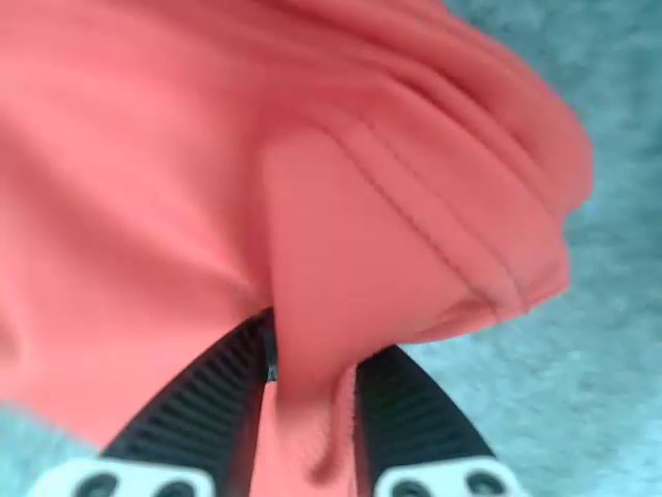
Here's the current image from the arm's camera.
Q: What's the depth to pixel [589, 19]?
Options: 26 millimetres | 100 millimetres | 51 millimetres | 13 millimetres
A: 100 millimetres
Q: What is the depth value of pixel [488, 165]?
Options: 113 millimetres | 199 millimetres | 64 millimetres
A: 113 millimetres
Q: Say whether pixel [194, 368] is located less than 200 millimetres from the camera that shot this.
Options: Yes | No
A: Yes
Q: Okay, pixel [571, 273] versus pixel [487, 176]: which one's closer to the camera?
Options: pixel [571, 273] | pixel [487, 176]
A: pixel [487, 176]
